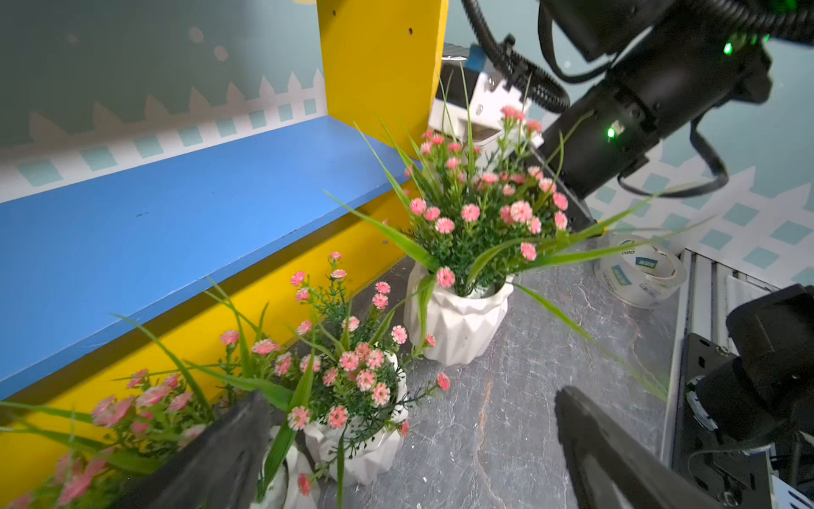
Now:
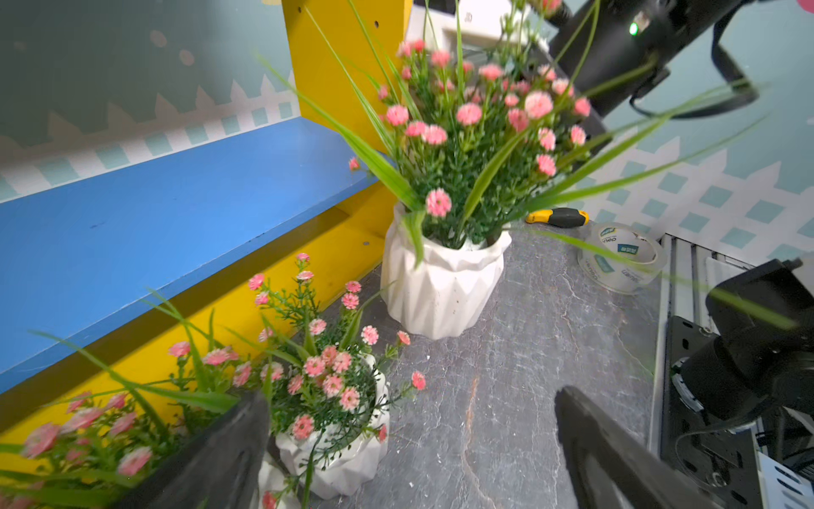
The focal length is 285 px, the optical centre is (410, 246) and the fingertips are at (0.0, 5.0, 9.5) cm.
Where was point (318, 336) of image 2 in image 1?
[352, 332]
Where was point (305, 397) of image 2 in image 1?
[337, 389]
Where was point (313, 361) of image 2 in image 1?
[348, 356]
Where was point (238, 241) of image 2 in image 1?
[273, 237]
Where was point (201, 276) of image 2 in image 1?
[242, 266]
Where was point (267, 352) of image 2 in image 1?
[306, 343]
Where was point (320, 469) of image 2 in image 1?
[347, 457]
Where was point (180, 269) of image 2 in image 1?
[222, 260]
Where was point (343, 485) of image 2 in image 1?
[362, 474]
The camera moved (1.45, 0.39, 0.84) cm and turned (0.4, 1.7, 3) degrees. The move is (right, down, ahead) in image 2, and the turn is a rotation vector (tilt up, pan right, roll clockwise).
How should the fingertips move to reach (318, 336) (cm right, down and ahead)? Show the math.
Same point in image 1: (352, 332)
Lens distortion: small
With the camera's turn undone = (352, 332) rotated by (-0.4, -1.7, -3) degrees = (348, 338)
Disparity in x = 348 - 318 = 30 px
Pixels from centre = 348 - 410 = -62 px
Depth = (focal length * move right - pixels from centre * move ahead) / disparity = (285 * 1.45 - (-62) * 0.84) / 30 = (413.25 - (-52.08)) / 30 = 465.33 / 30 = 15.5 cm
Right of the camera: about -5.1 cm
Down from the camera: about 4.6 cm
Offset = (right, down, depth) - fingertips = (-5.1, 4.6, 15.5) - (0.0, 5.0, 9.5) = (-5.1, -0.4, 6.0) cm
Would the fingertips close on that exact spot? no
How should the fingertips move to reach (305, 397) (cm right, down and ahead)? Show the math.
Same point in image 1: (337, 389)
Lens distortion: small
With the camera's turn undone = (337, 389) rotated by (-0.4, -1.7, -3) degrees = (335, 397)
Disparity in x = 335 - 305 = 30 px
Pixels from centre = 335 - 410 = -75 px
Depth = (focal length * move right - pixels from centre * move ahead) / disparity = (285 * 1.45 - (-75) * 0.84) / 30 = (413.25 - (-63)) / 30 = 476.25 / 30 = 15.9 cm
Right of the camera: about -5.9 cm
Down from the camera: about 7.9 cm
Offset = (right, down, depth) - fingertips = (-5.9, 7.9, 15.9) - (0.0, 5.0, 9.5) = (-5.9, 2.9, 6.4) cm
Would the fingertips close on that exact spot? no
